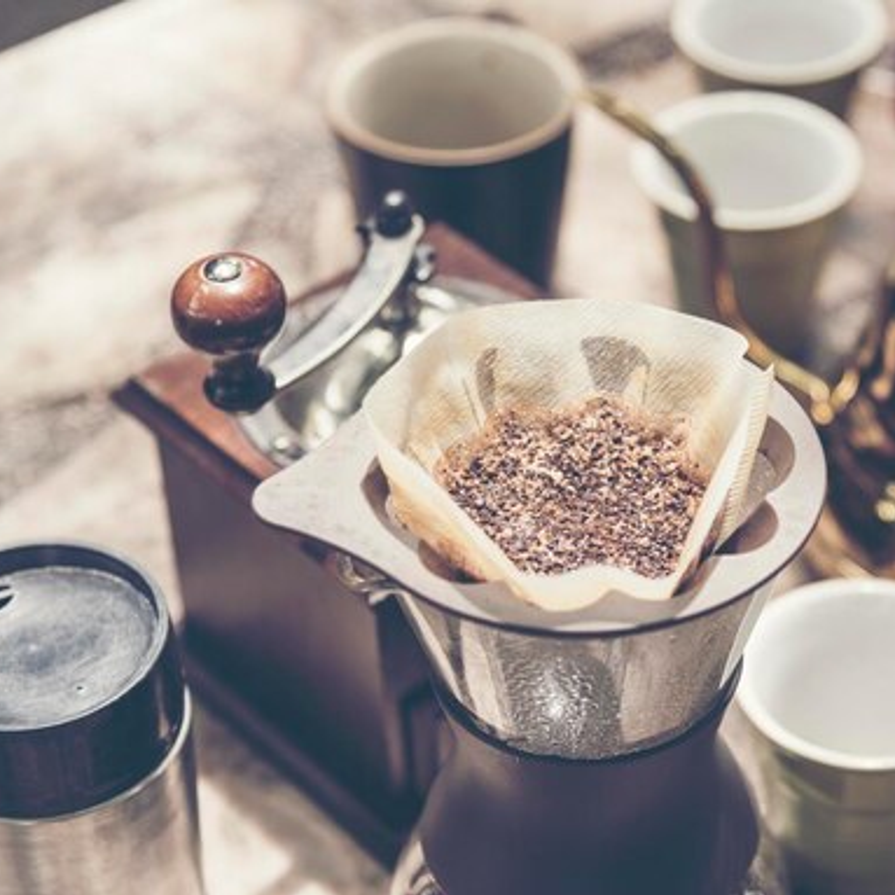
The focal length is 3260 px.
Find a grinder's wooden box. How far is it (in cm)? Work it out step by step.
Location: (293, 606)
Edges: (195, 354), (377, 854)
Size in pixels = √((377 - 195)² + (854 - 354)²) = 532 px
Physical size ≈ 16.1 cm
Depth = focal length · physical size / size in pixels = 3260 · 16.1 / 532 = 98.7 cm
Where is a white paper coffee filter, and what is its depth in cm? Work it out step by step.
Location: (569, 379)
Edges: (377, 435), (765, 403)
Size in pixels = √((765 - 377)² + (435 - 403)²) = 389 px
Physical size ≈ 10.0 cm
Depth = focal length · physical size / size in pixels = 3260 · 10.0 / 389 = 83.8 cm
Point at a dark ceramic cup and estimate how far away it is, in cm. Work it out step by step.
Location: (463, 132)
Edges: (356, 50), (562, 206)
Size in pixels = √((562 - 356)² + (206 - 50)²) = 258 px
Physical size ≈ 9.0 cm
Depth = focal length · physical size / size in pixels = 3260 · 9.0 / 258 = 113.7 cm
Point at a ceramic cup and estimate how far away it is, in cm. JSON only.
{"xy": [865, 730], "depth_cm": 100.4}
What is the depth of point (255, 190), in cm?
122.3
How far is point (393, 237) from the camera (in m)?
0.968
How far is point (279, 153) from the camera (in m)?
1.243
